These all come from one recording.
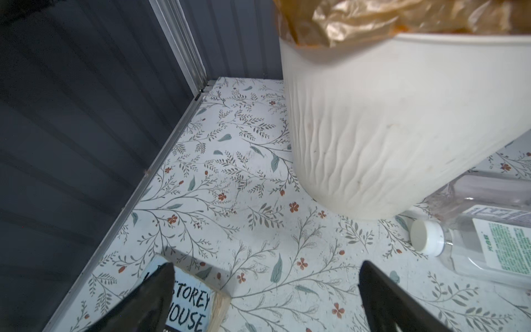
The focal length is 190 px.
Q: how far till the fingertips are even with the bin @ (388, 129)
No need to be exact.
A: 7 cm
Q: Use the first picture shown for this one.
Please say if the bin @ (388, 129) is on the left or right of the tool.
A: Right
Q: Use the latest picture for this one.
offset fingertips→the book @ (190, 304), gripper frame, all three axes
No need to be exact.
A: 9 cm left, 15 cm down, 7 cm forward
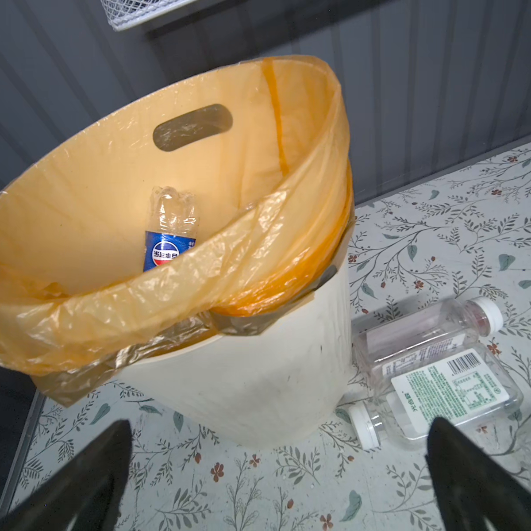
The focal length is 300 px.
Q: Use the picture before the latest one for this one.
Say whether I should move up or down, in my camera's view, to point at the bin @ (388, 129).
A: Up
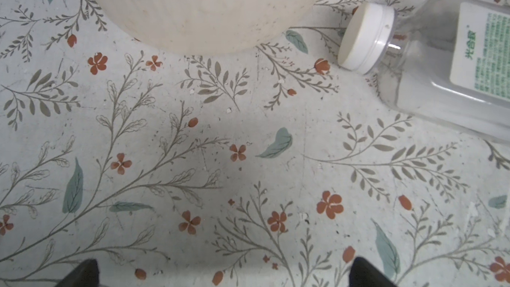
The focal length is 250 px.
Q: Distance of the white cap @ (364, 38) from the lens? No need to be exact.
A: 15 cm
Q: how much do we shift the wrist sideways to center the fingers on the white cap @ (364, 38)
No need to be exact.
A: 9 cm right
